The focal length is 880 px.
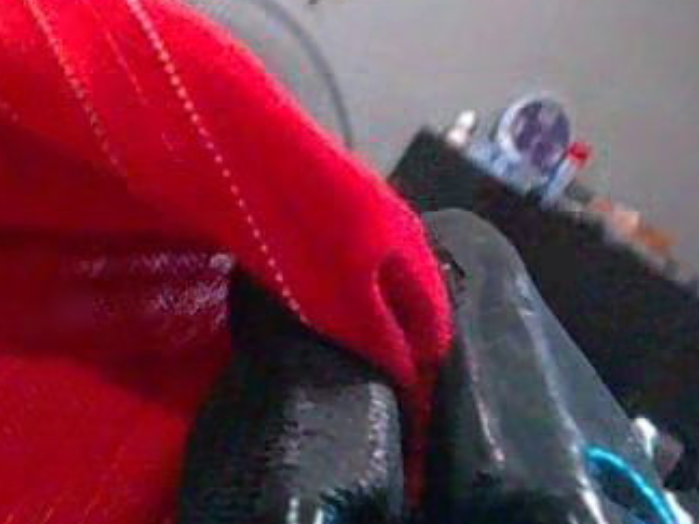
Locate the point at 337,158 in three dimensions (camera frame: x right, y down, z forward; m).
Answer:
(-0.001, -0.008, 0.064)

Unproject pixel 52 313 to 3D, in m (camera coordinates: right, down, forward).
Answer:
(-0.031, 0.005, 0.091)

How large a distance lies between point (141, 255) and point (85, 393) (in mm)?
16

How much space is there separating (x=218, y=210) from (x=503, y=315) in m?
0.02

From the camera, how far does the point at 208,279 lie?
0.293ft

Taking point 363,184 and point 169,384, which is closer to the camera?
point 363,184

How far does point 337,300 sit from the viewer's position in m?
0.06

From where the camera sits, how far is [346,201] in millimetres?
63

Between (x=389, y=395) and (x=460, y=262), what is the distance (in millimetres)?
16

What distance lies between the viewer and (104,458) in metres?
0.09

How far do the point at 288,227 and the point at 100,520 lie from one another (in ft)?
0.13

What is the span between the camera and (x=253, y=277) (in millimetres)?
70

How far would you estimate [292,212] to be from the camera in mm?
64

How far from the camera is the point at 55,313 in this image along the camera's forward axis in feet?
0.30

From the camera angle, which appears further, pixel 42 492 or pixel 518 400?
pixel 42 492

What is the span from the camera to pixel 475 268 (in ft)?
0.25

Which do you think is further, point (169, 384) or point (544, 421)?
point (169, 384)

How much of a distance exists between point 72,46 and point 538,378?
1.71 inches

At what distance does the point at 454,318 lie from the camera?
7.0 centimetres

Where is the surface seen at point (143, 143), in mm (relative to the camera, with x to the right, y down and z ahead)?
(-16, -9, 67)
